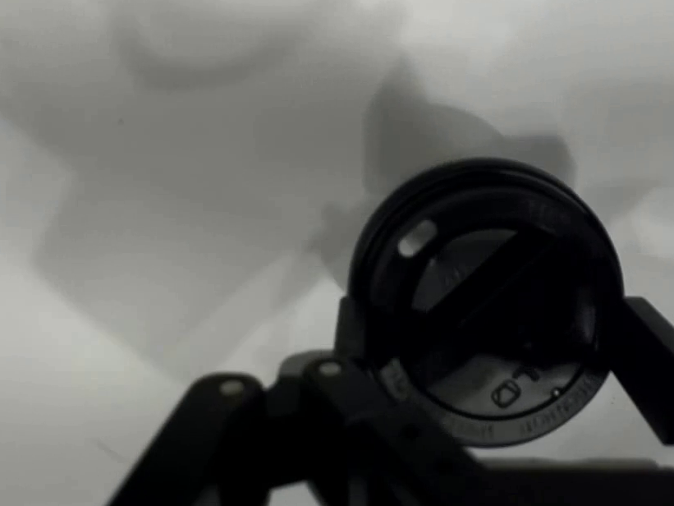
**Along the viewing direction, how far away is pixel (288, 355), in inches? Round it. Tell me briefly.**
The z-distance from the camera to pixel (288, 355) is 9 inches.

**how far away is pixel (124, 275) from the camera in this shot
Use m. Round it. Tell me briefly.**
The depth of pixel (124, 275) is 0.22 metres.

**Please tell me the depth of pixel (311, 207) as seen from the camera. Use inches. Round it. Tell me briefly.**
The range from the camera to pixel (311, 207) is 8 inches.

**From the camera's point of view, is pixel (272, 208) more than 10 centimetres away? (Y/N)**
Y

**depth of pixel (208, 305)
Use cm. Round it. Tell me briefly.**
The z-distance from the camera to pixel (208, 305) is 22 centimetres.

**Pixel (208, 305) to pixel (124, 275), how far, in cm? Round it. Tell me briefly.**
The direct distance between pixel (208, 305) and pixel (124, 275) works out to 3 centimetres.

